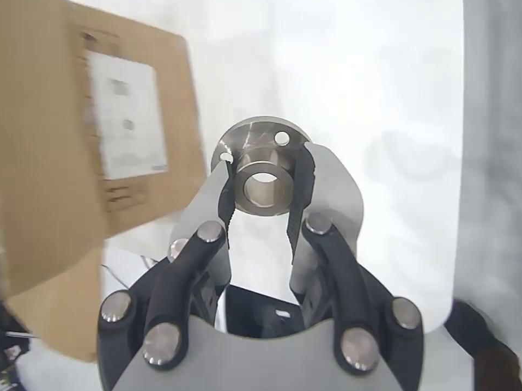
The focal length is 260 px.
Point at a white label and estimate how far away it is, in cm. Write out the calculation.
Location: (127, 115)
Edge pixels: (119, 57), (136, 176)
Size in the image = √((136 − 119)² + (176 − 57)²) = 120 px
Real size ≈ 13.0 cm
Distance = focal length × real size ÷ size in the image = 260 × 13.0 ÷ 120 = 28.2 cm
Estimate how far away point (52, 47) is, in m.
0.21
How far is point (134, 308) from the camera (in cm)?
7.1
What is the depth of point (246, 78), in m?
0.33
